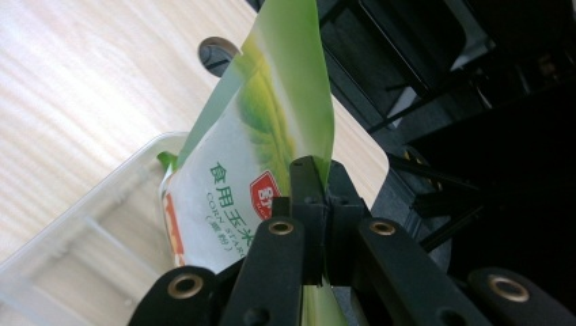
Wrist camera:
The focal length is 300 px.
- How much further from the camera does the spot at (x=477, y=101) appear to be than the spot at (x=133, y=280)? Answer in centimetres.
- 178.7 cm
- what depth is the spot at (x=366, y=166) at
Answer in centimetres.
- 38.7 cm
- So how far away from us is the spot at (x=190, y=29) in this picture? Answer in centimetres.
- 31.0 cm
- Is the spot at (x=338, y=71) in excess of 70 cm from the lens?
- yep
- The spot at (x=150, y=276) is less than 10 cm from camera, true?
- nope
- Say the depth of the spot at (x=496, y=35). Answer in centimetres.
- 77.3 cm
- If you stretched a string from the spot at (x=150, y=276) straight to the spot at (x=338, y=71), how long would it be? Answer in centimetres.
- 131.8 cm
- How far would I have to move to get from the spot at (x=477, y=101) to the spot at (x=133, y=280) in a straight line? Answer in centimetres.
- 234.2 cm
